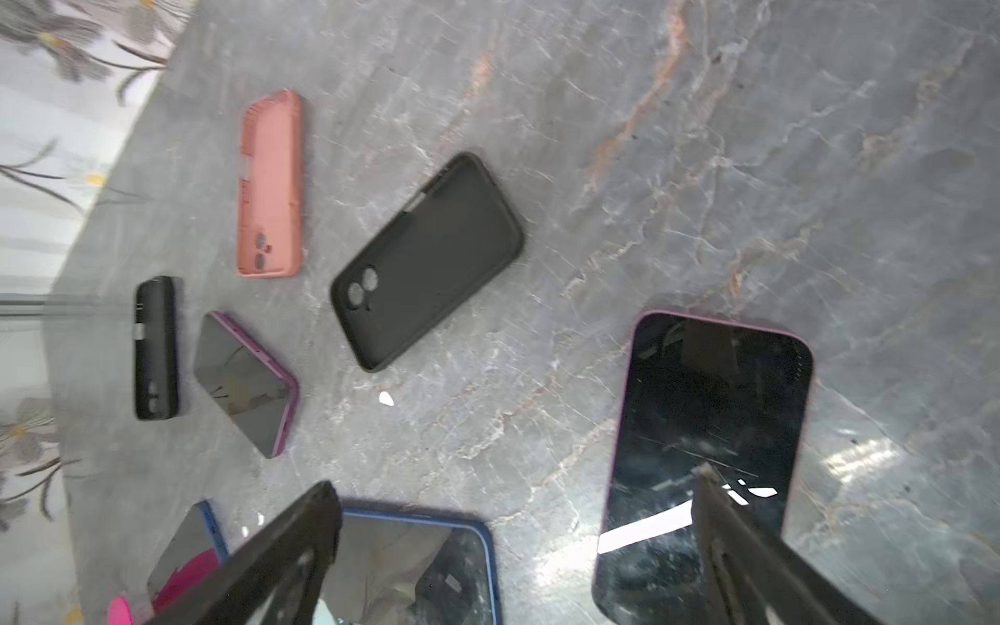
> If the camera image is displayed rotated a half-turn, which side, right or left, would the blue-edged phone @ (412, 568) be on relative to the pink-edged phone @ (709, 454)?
right
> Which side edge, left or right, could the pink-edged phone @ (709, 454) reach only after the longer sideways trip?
left
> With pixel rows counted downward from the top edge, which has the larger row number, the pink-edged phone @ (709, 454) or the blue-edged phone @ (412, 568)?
the blue-edged phone
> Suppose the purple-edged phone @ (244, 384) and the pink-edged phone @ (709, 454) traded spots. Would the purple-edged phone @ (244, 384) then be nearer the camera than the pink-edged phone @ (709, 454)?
yes
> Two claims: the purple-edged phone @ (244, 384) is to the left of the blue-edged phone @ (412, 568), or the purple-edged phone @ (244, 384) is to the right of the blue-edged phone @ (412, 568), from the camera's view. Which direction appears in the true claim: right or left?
left
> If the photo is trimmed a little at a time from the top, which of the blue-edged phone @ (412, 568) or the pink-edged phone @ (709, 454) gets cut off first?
the pink-edged phone
